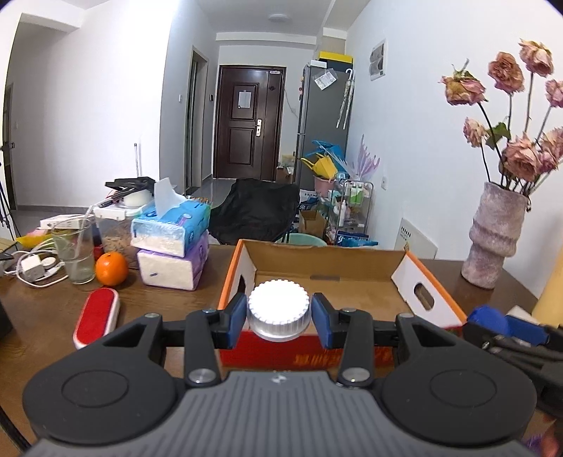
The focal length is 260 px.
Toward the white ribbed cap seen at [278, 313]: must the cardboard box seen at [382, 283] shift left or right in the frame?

left

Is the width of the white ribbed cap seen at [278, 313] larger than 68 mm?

no

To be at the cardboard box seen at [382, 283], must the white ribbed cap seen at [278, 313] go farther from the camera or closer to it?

farther

